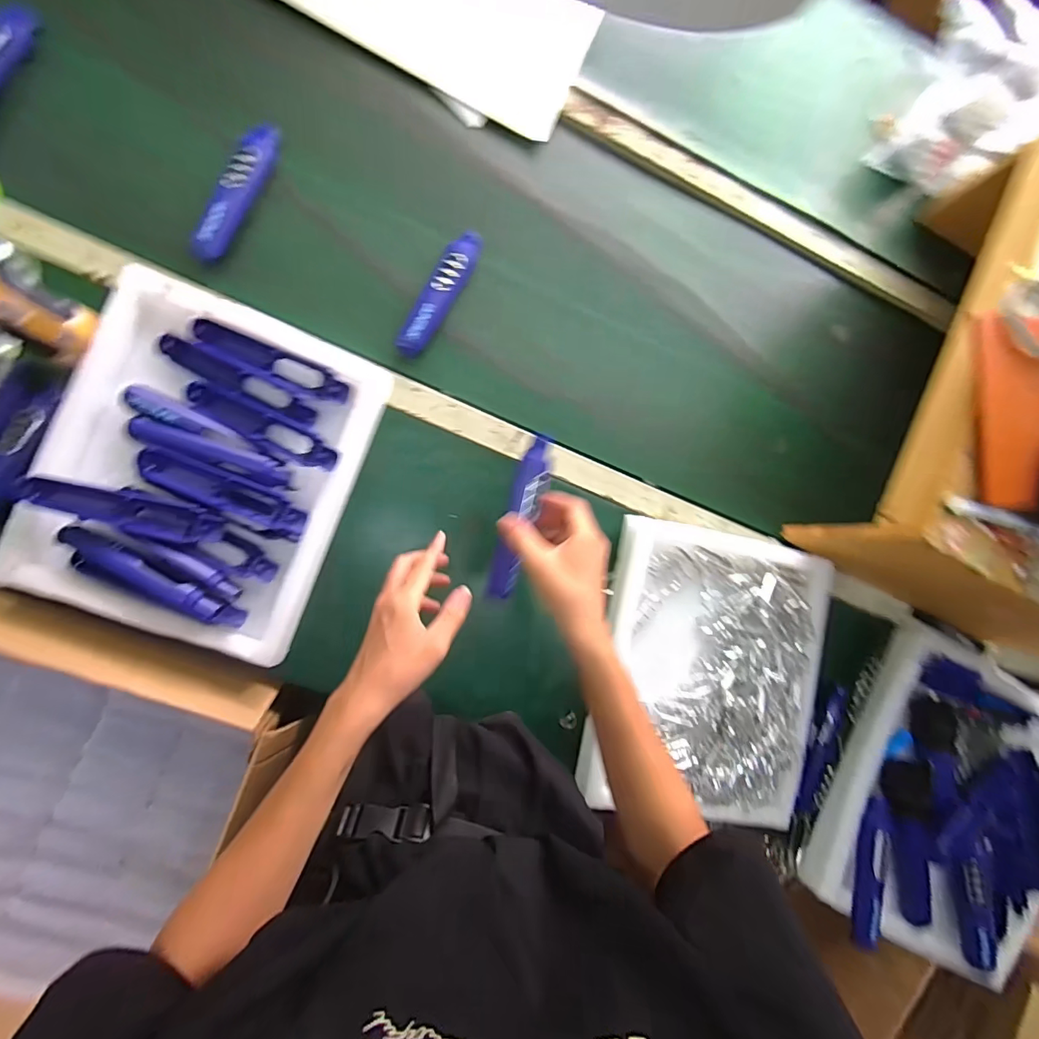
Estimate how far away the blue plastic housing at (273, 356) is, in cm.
53.8
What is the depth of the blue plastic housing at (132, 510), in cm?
49.5
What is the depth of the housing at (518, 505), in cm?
48.4
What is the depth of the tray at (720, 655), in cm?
62.3
